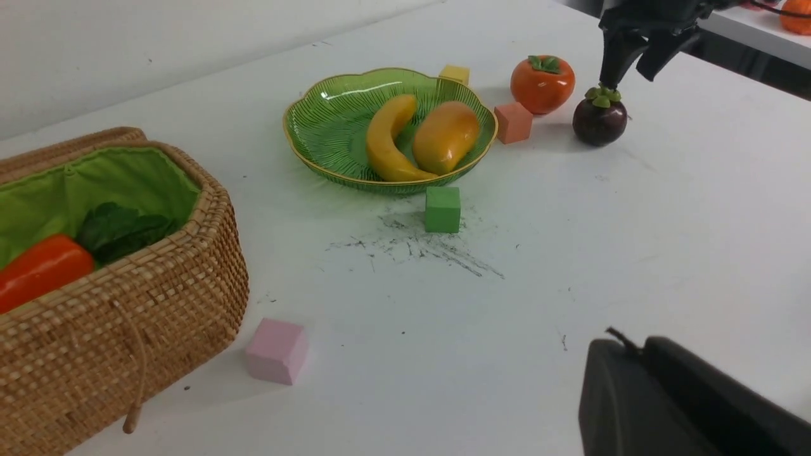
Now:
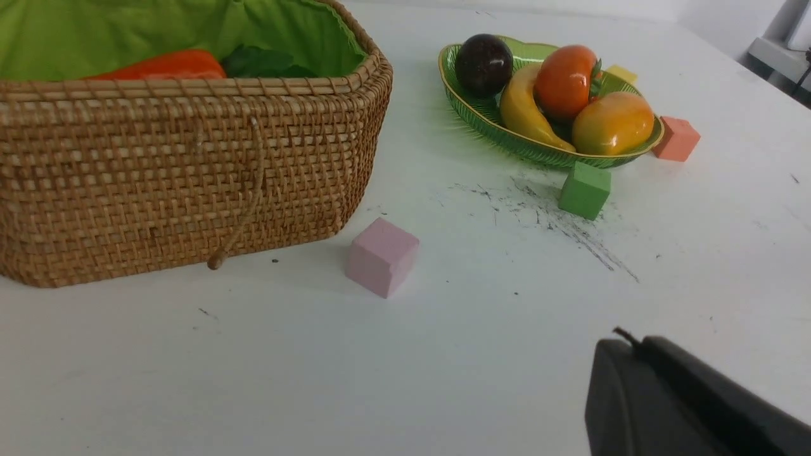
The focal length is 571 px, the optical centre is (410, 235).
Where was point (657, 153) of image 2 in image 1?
[503, 140]
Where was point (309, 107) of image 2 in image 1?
[159, 270]
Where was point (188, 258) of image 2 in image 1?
[110, 418]
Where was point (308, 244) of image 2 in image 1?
[212, 359]
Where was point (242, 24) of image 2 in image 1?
[84, 189]
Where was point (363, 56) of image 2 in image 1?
[197, 192]
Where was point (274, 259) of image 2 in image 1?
[185, 387]
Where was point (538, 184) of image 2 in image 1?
[404, 214]
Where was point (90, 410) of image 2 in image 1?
out of view
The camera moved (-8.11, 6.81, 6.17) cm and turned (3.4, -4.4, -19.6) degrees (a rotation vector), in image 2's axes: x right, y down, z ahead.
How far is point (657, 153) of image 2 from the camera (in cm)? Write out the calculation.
Match in image 1: (503, 140)
Lens distortion: small
With the camera's turn undone = (503, 140) rotated by (-3.4, 4.4, 19.6) degrees = (568, 217)
Parallax in x = 568 - 657 = -89 px
Pixels from centre = 568 - 410 = 158 px
Depth = (focal length * move right - pixels from centre * move ahead) / parallax = (571 * (-8.11) - 158 * 6.17) / (-89) = (-4630.81 - 974.86) / (-89) = -5605.67 / (-89) = 63.0 cm
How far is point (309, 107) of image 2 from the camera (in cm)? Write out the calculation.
Match in image 1: (159, 270)
Lens distortion: small
With the camera's turn undone = (159, 270) rotated by (-3.4, 4.4, 19.6) degrees = (206, 225)
Parallax in y = 225 - 107 = 118 px
Pixels from centre = 225 - 235 = -10 px
Depth = (focal length * move down - pixels from centre * move ahead) / parallax = (571 * 6.81 - (-10) * 6.17) / 118 = (3888.51 - (-61.7)) / 118 = 3950.21 / 118 = 33.5 cm
